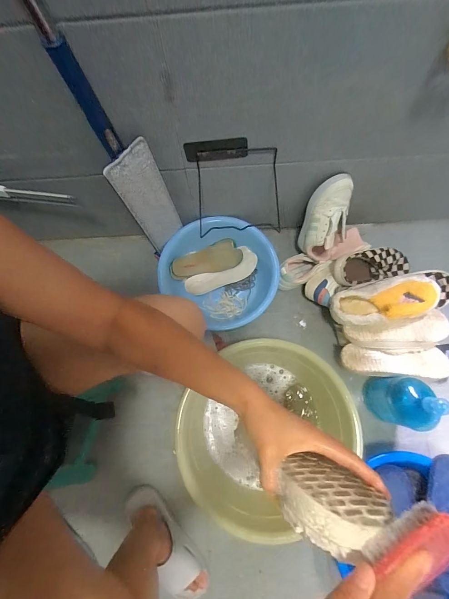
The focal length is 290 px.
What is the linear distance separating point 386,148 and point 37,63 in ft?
2.222

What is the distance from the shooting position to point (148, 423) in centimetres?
78.7

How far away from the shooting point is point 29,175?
0.686 metres

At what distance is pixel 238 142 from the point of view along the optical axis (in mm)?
603

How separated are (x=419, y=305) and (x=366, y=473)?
0.512 metres

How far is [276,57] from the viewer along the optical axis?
1.532 feet

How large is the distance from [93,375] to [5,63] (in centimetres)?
53.9

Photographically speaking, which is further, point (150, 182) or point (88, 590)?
point (150, 182)

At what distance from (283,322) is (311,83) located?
1.901ft

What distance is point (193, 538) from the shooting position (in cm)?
69.4

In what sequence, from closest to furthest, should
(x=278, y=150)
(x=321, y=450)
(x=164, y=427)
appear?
(x=321, y=450), (x=278, y=150), (x=164, y=427)

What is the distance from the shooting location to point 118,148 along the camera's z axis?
54.2 cm

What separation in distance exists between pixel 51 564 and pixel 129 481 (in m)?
0.381

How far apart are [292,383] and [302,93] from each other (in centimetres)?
65.2

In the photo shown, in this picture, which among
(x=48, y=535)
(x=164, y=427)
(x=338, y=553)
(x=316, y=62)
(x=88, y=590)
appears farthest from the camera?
(x=164, y=427)

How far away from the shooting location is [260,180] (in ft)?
2.302

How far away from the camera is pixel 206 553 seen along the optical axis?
68.2cm

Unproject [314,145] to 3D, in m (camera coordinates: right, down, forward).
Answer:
(0.192, -0.330, 0.614)

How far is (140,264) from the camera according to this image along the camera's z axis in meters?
0.921

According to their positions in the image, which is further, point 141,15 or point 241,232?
point 241,232

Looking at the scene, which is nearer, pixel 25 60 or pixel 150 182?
pixel 25 60

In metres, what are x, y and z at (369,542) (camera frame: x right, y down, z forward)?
(0.118, 0.197, 0.233)

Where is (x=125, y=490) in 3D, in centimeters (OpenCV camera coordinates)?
(-25.0, 48.3, 72.6)
